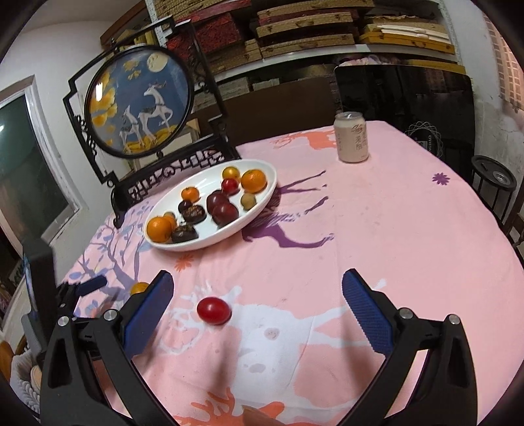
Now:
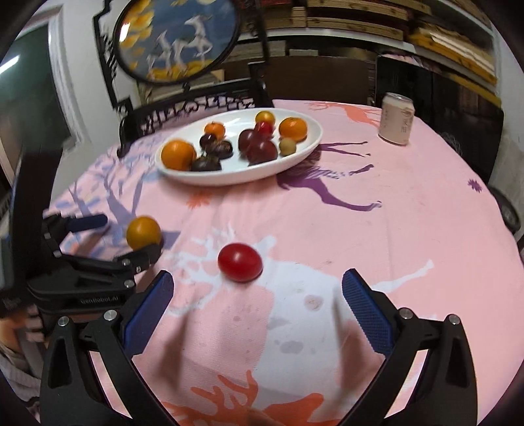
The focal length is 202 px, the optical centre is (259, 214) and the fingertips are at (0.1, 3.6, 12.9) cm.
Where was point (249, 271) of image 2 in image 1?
[219, 316]
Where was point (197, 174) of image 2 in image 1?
[177, 245]
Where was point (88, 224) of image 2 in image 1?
[93, 286]
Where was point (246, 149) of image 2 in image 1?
[212, 213]
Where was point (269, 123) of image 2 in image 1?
[233, 179]
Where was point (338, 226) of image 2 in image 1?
[292, 266]
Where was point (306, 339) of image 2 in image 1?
[267, 362]
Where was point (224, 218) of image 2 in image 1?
[202, 276]
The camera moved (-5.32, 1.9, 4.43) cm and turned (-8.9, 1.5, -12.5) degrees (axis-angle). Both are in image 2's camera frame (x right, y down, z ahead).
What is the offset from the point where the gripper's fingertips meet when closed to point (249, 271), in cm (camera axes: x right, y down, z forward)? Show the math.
Same point in image 1: (219, 316)
Lens distortion: too large to triangulate
Estimated depth ≈ 14.1 cm
Right of the camera = (x − centre x) × depth ÷ focal length = (249 − 259) × 14.1 ÷ 202 = -0.7 cm
Down from the camera = (y − centre y) × depth ÷ focal length = (271 − 214) × 14.1 ÷ 202 = 4.0 cm
Offset = (right, down, depth) − fingertips = (-0.7, 4.0, 14.1) − (0.1, 3.6, 12.9) = (-0.8, 0.4, 1.2) cm
Between the fingers? maybe
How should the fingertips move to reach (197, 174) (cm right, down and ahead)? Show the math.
Same point in image 1: (177, 245)
Lens distortion: too large to triangulate
Estimated depth ≈ 19.9 cm
Right of the camera ≈ -6.3 cm
Down from the camera ≈ -4.1 cm
Offset = (right, down, depth) − fingertips = (-6.3, -4.1, 19.9) − (0.1, 3.6, 12.9) = (-6.4, -7.7, 7.0) cm
Between the fingers? no
